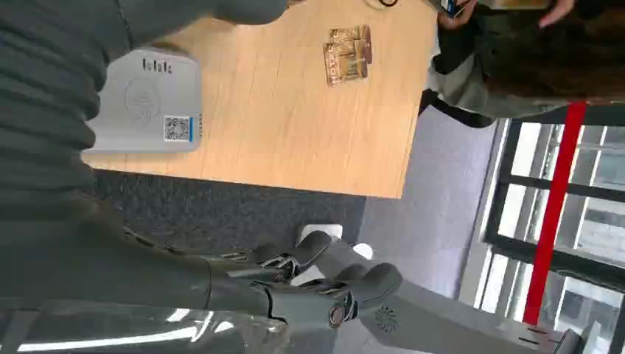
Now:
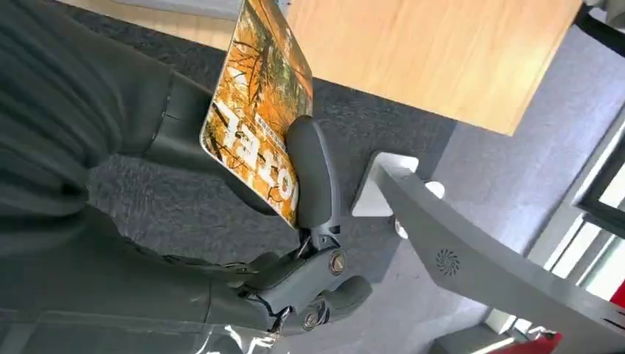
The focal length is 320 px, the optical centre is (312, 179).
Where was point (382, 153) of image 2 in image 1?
[308, 225]
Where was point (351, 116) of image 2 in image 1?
[274, 197]
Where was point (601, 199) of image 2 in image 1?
[499, 232]
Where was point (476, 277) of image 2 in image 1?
[414, 328]
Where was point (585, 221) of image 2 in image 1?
[494, 253]
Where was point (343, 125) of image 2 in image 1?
[266, 206]
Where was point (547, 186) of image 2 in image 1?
[457, 229]
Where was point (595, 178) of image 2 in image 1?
[489, 215]
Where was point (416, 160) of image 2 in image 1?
[340, 226]
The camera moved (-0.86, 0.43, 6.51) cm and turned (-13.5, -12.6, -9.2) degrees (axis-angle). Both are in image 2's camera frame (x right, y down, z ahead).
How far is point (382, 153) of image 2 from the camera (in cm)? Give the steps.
In image 1: (308, 225)
Lens distortion: small
With the camera's turn undone = (308, 225) rotated by (13.5, 12.6, 9.2) degrees = (378, 154)
Shift in x = 378 - 382 = -4 px, too small to triangulate
Estimated depth ≈ 142.1 cm
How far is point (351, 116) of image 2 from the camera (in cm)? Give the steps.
In image 1: (274, 197)
Lens distortion: small
With the camera's turn undone = (274, 197) rotated by (13.5, 12.6, 9.2) degrees = (348, 120)
Shift in y = 120 - 116 = 4 px, too small to triangulate
Estimated depth ≈ 128.8 cm
